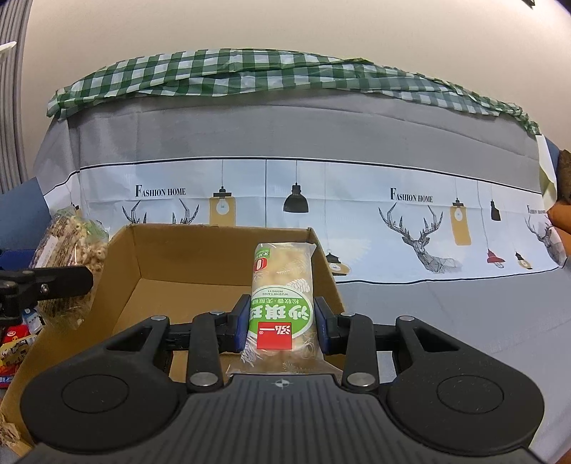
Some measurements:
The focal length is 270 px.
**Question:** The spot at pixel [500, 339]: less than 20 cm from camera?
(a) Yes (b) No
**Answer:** (b) No

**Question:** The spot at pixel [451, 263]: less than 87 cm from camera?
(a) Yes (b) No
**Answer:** (a) Yes

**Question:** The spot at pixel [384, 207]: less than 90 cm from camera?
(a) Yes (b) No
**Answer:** (a) Yes

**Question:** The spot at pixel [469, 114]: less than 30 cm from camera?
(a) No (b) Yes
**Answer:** (a) No

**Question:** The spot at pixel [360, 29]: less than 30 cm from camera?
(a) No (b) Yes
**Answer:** (a) No

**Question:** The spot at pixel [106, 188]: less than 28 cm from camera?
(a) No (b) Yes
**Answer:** (a) No

